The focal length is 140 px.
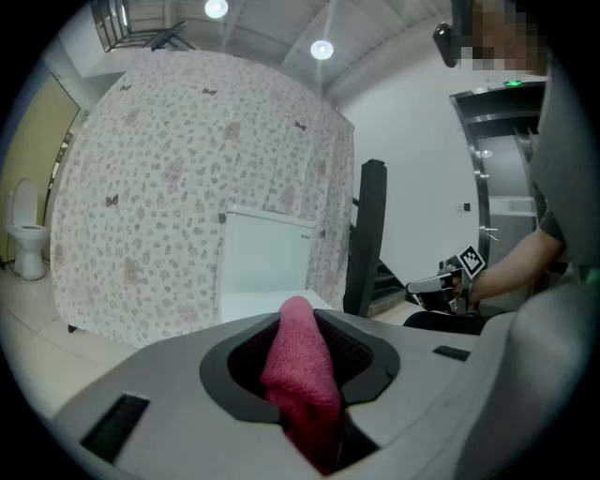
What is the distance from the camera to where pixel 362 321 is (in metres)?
0.082

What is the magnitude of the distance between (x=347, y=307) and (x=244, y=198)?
3.388 feet

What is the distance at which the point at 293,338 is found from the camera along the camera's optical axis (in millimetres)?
71

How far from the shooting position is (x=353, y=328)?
71mm

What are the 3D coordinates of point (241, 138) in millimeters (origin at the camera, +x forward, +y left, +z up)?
(620, 306, 526)

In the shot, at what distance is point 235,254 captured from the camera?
0.444 metres

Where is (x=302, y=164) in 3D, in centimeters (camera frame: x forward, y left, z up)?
(82.8, -1.6, 46.5)

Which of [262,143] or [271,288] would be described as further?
[262,143]

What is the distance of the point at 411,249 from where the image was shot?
1810 millimetres

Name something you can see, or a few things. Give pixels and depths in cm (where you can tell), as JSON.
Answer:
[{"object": "cloth", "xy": [300, 368]}, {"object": "lid", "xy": [267, 305], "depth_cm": 40.1}]

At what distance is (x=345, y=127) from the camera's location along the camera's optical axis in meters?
1.048

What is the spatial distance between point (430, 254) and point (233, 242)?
2.396m

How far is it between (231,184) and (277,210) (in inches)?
10.92

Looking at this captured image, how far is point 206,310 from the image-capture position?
0.572 m

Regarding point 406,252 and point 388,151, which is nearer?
point 406,252

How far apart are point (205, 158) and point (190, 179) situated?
0.122 metres

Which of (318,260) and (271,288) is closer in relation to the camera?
(271,288)

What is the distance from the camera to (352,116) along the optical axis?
2.664 meters
